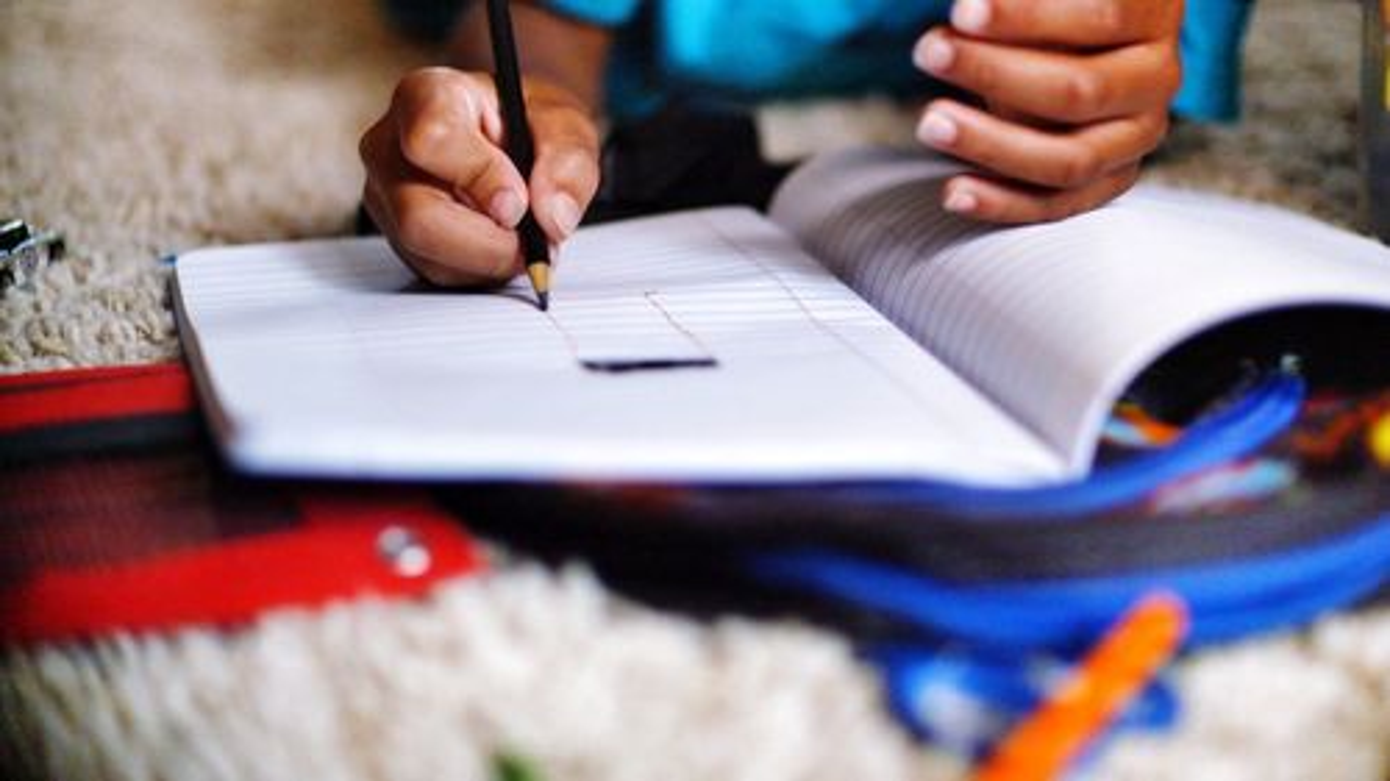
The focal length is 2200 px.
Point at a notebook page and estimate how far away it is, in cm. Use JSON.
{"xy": [535, 393], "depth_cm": 47.7}
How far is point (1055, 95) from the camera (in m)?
0.550
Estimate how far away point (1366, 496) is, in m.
0.462
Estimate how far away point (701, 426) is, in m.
0.462
